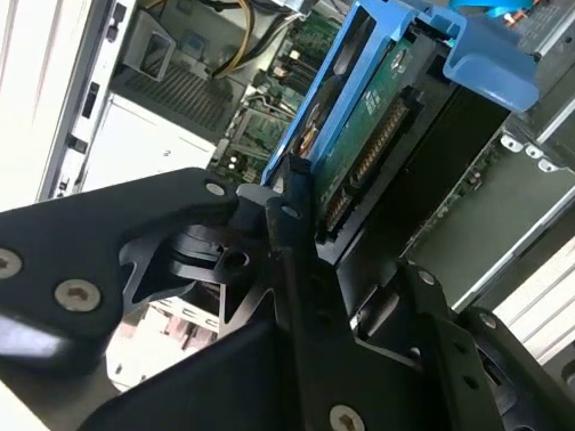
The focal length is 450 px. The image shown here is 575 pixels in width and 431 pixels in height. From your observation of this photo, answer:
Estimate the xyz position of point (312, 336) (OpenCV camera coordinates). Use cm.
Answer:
(0.4, 2.1, 7.6)

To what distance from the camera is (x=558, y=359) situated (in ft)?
2.339

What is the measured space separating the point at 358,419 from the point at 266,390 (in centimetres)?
1.5

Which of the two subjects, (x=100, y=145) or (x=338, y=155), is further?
(x=100, y=145)

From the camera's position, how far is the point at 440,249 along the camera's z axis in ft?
1.560

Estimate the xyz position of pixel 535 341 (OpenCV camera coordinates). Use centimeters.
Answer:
(35.0, 17.8, 61.7)

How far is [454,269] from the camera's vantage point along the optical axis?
0.423 meters

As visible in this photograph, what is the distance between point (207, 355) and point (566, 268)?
59.9 cm

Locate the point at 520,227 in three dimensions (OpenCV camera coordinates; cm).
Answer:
(18.5, 0.9, 35.0)

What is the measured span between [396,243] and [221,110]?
0.939 feet

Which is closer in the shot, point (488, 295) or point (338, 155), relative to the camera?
point (338, 155)

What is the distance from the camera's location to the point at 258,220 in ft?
0.387

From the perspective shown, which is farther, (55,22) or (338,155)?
(55,22)

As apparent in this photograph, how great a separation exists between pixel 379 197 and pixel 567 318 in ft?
1.991

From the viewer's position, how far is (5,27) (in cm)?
45.1

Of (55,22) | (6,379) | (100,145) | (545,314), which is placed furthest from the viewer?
(545,314)

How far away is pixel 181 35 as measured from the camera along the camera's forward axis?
0.434 meters

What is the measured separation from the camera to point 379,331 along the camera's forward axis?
0.118 metres

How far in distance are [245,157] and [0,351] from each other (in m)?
0.426

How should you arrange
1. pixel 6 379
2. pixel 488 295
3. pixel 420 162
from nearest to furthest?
pixel 6 379, pixel 420 162, pixel 488 295

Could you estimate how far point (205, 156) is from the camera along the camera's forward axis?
330 millimetres

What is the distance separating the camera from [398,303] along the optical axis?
11.9 cm
